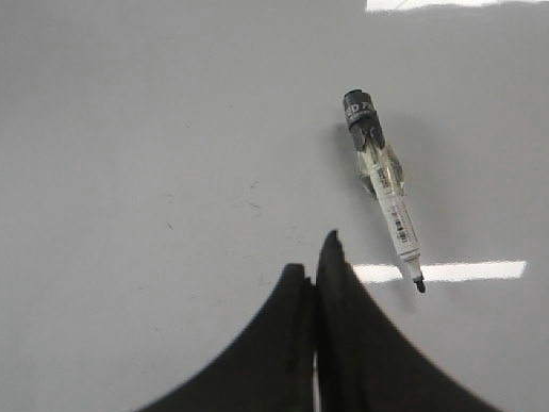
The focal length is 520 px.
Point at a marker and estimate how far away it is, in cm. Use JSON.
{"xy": [381, 175], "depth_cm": 32.7}
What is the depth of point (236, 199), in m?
0.354
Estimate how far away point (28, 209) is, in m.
0.352
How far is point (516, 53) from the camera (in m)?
0.380
